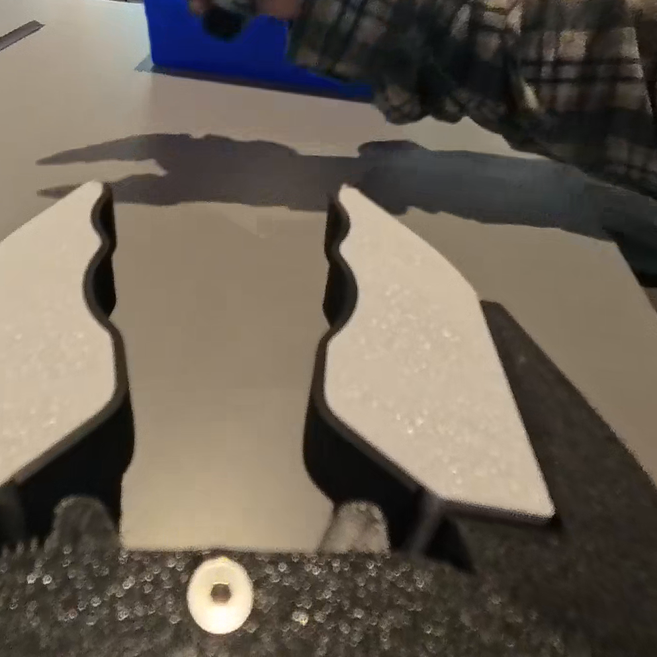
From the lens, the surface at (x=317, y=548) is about 21.9 cm away.
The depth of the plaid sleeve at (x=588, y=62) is 34.5 cm.
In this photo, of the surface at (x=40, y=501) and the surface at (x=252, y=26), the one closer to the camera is the surface at (x=40, y=501).
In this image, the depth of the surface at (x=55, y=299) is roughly 8.2 cm.
